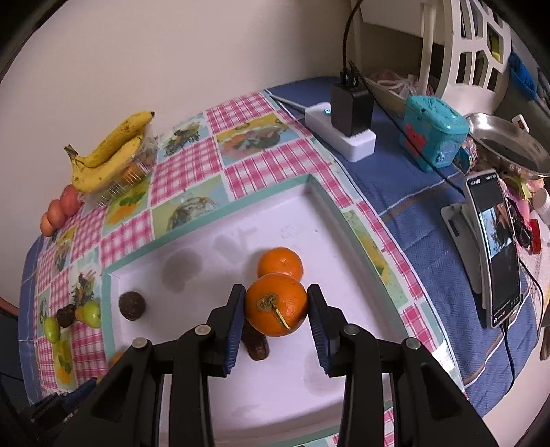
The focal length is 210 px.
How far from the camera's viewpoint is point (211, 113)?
1.254ft

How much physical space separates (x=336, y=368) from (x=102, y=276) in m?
0.288

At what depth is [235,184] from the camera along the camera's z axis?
10.21 inches

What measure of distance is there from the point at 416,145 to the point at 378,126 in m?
0.090

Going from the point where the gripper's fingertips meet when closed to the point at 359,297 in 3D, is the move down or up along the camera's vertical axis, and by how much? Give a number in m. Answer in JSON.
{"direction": "down", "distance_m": 0.019}

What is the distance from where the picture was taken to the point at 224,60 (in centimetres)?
32.3

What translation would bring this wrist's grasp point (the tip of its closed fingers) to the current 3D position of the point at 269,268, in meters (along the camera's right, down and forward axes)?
(-0.005, -0.010, 0.042)

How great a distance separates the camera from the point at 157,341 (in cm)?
18.6

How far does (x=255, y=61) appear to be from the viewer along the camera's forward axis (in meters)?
0.345

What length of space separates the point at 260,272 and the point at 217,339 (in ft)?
0.346

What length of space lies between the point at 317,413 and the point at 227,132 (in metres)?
0.417

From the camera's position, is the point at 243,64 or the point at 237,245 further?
the point at 243,64

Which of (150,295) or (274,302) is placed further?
(150,295)

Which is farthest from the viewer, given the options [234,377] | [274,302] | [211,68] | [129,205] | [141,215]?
[211,68]

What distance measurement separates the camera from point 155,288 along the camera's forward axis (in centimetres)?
21.7

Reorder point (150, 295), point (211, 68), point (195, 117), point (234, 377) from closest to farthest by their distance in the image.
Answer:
point (234, 377) → point (150, 295) → point (211, 68) → point (195, 117)

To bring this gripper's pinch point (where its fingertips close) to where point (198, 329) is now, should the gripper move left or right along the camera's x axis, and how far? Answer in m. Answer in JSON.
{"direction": "left", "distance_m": 0.031}

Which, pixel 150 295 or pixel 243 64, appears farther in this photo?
pixel 243 64

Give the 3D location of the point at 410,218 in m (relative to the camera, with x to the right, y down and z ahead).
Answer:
(0.151, -0.020, 0.197)

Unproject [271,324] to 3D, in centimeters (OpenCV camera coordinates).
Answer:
(-0.2, 4.3, 9.6)

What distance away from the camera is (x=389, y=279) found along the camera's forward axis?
17.8cm

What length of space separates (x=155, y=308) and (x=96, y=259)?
17.8cm

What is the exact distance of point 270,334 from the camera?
0.102 metres

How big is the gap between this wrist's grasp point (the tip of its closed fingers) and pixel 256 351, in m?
0.062

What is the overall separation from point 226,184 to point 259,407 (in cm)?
25.6

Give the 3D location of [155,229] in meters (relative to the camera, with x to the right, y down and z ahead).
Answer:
(-0.161, -0.010, 0.255)

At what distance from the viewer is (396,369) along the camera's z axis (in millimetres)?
59
